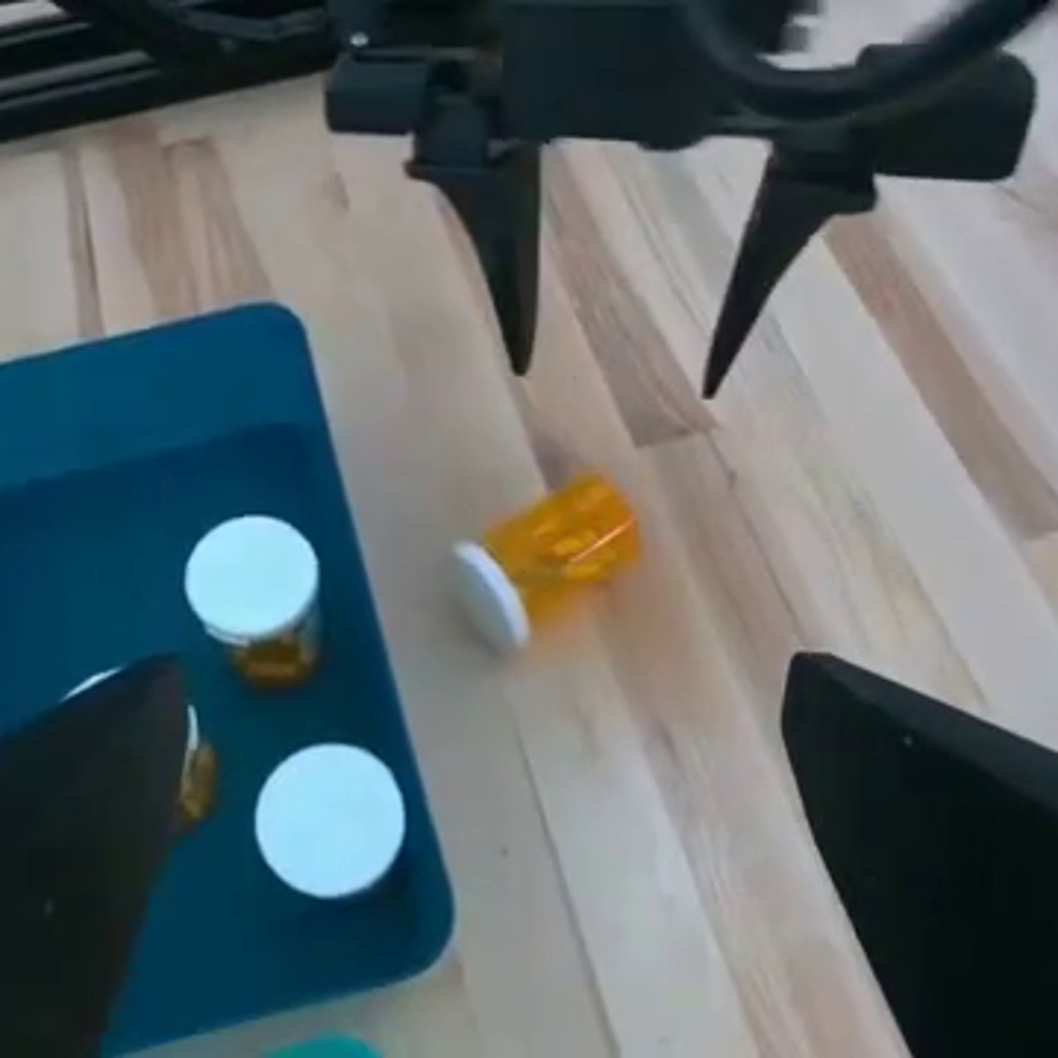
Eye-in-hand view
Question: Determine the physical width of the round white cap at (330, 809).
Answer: Probably around 4.4 centimetres.

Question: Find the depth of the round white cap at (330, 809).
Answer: 28.6 centimetres.

